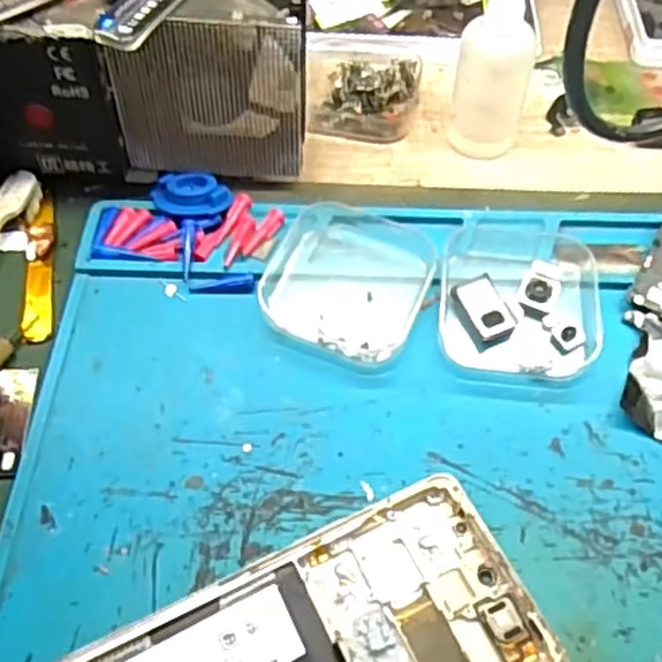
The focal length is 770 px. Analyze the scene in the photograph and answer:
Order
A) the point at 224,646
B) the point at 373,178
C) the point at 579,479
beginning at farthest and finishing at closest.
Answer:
1. the point at 373,178
2. the point at 579,479
3. the point at 224,646

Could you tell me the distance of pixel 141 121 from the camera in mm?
336

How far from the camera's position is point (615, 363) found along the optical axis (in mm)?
307

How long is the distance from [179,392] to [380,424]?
7.8 centimetres

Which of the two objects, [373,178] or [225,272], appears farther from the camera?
[373,178]

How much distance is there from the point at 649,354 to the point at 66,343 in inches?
9.22

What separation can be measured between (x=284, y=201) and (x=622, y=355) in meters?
0.16

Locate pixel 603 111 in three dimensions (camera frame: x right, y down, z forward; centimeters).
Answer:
(14.3, -11.6, 40.1)

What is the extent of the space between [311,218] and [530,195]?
107mm

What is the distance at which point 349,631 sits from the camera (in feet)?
0.81

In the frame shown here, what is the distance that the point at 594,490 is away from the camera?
27.9cm

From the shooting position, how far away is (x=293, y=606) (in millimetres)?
248

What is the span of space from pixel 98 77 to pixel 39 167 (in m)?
0.06

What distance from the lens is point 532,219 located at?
1.137ft

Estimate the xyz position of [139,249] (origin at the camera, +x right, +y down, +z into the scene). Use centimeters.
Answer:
(-8.3, -3.6, 33.6)

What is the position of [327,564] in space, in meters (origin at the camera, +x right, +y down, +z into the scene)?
(-0.001, 0.077, 0.260)

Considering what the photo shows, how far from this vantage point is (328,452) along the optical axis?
287mm

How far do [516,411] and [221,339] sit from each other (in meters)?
0.12

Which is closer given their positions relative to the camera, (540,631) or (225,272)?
(540,631)

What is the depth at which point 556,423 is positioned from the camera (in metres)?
0.29

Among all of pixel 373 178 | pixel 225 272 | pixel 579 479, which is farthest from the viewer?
pixel 373 178

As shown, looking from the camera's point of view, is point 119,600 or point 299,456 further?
point 299,456

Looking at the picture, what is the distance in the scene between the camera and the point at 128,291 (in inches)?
12.82
